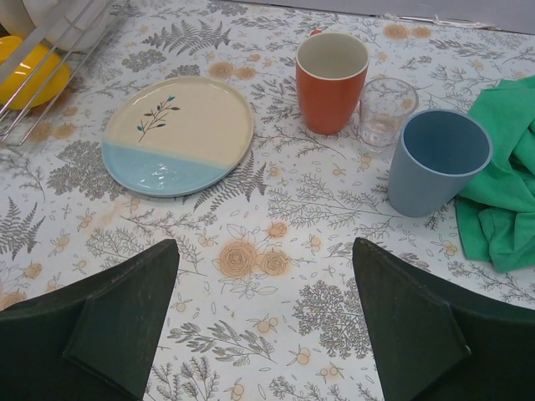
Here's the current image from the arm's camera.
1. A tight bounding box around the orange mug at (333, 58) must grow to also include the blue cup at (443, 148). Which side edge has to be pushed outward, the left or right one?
right
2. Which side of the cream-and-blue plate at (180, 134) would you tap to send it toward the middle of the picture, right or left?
left
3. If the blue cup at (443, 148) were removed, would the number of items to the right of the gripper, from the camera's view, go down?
yes
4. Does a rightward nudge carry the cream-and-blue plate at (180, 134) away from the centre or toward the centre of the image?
toward the centre
